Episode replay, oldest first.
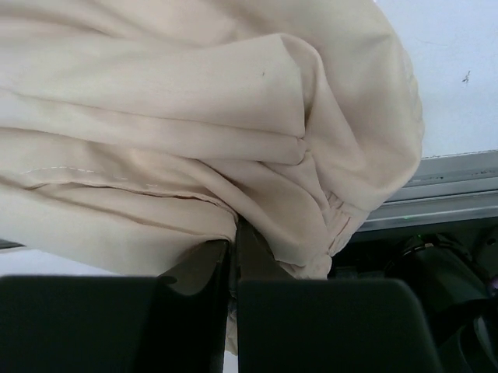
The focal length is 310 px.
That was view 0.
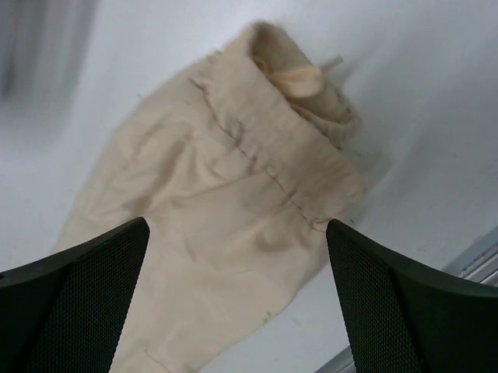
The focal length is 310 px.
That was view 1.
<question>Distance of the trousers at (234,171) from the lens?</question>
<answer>about 0.239 m</answer>
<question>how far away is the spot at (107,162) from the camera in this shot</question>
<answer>about 0.284 m</answer>
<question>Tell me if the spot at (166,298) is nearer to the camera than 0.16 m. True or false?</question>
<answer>false</answer>
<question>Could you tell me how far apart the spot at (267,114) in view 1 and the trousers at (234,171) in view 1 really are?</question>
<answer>about 0.052 m</answer>
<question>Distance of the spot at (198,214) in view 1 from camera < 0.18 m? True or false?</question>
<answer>false</answer>
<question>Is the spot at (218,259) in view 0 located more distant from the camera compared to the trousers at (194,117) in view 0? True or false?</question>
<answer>false</answer>
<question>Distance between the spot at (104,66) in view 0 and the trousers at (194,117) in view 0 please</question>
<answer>about 0.047 m</answer>
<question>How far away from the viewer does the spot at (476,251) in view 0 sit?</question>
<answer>about 0.233 m</answer>
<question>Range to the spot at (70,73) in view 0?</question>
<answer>about 0.136 m</answer>
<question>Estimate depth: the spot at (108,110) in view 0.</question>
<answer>about 0.138 m</answer>
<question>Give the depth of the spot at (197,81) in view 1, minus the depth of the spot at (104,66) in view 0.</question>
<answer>0.095 m</answer>
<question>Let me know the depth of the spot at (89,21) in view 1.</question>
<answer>about 0.249 m</answer>
